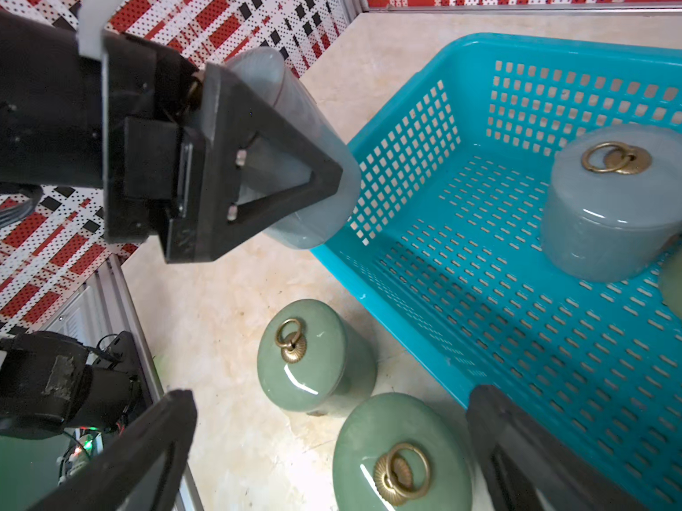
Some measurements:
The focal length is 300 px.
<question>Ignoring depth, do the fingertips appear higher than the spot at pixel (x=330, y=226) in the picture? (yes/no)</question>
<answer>no</answer>
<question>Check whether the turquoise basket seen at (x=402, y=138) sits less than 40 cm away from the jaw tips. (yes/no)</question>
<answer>yes</answer>
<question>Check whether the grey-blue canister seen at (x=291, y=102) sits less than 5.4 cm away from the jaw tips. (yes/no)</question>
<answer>no</answer>
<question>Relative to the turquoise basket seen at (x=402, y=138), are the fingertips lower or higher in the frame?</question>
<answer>lower</answer>
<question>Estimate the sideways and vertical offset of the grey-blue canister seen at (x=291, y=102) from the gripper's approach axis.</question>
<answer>left: 1.7 cm; up: 8.1 cm</answer>
